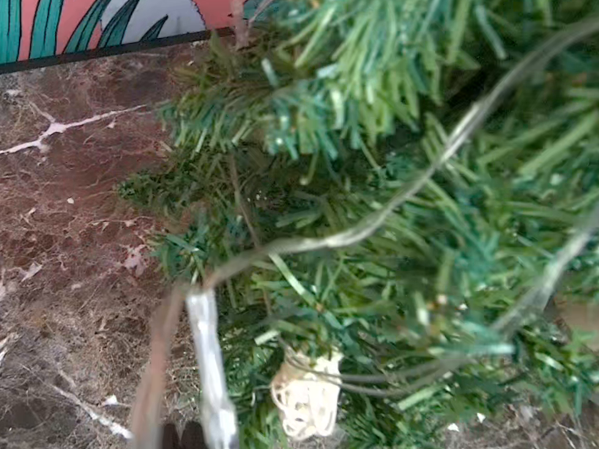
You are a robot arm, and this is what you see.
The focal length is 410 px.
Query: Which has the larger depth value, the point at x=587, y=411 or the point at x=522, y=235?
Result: the point at x=587, y=411
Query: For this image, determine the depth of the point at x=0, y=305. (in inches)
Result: roughly 11.4 inches
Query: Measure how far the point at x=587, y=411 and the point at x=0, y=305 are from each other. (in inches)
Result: roughly 19.8 inches
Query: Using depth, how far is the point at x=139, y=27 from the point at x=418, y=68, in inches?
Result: roughly 18.4 inches
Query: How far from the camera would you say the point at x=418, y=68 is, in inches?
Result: roughly 4.7 inches
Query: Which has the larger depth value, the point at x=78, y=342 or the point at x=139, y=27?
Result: the point at x=139, y=27
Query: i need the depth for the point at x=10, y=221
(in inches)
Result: roughly 12.6 inches
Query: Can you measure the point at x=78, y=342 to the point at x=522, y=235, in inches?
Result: roughly 11.8 inches
